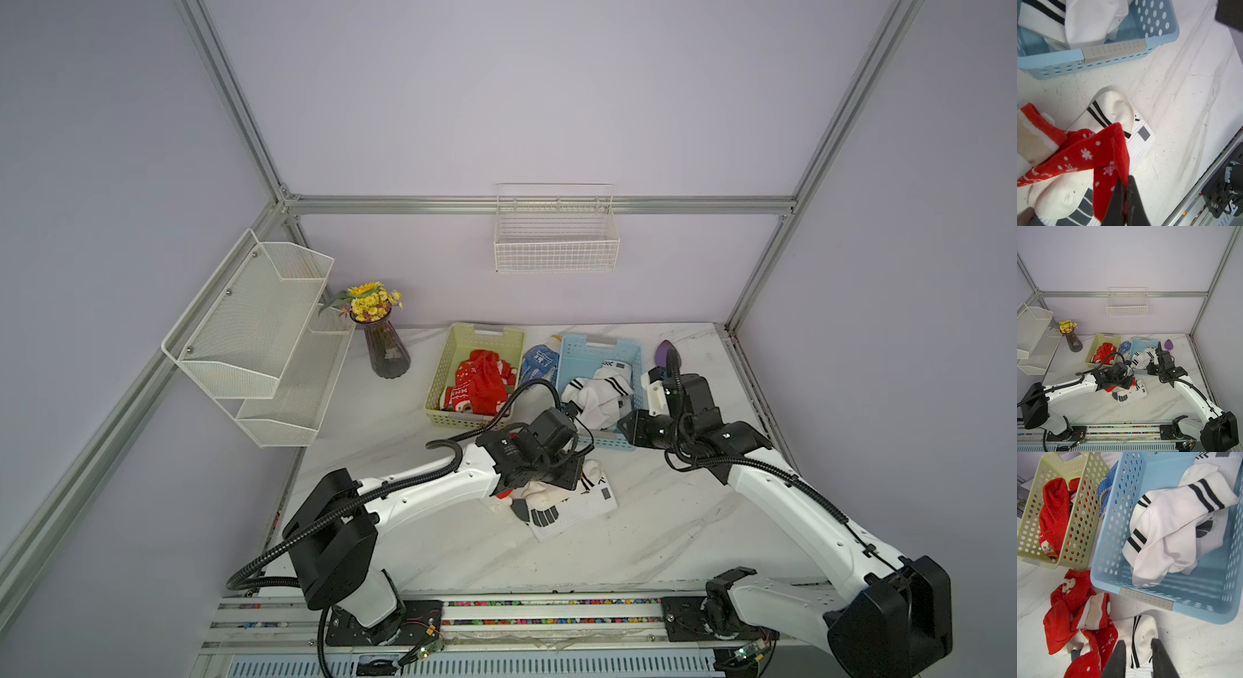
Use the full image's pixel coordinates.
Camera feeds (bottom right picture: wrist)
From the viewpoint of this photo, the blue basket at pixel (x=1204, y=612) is 153 mm away.
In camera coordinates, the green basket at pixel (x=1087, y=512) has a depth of 330 mm.
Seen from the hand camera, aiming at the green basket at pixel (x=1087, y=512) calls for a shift up.
